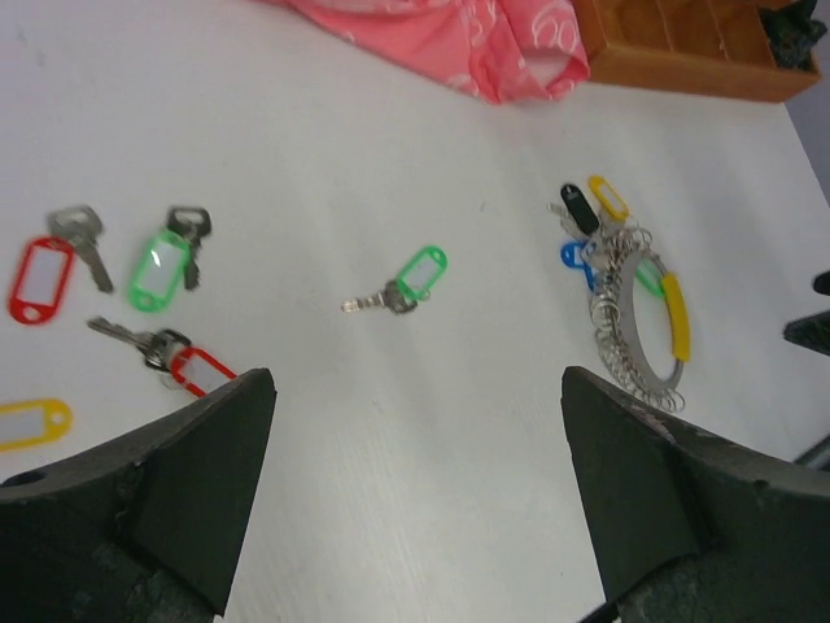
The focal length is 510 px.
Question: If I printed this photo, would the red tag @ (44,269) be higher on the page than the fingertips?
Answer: Yes.

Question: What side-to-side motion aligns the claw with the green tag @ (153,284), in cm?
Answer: Just about 14.8 cm to the left.

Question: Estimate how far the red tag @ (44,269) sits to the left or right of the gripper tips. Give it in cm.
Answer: From here, 19.6 cm to the left.

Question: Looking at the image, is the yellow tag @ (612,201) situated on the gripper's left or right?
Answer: Right, judging by the image.

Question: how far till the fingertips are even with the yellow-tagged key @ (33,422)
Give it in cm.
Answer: 3.7 cm in the pointing direction.

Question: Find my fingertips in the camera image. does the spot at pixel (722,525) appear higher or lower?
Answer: The spot at pixel (722,525) is lower in the camera image.

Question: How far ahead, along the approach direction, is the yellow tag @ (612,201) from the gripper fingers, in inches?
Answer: About 11.2 in, forward only.

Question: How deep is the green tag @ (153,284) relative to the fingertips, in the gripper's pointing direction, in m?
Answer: I'd say 0.112 m.

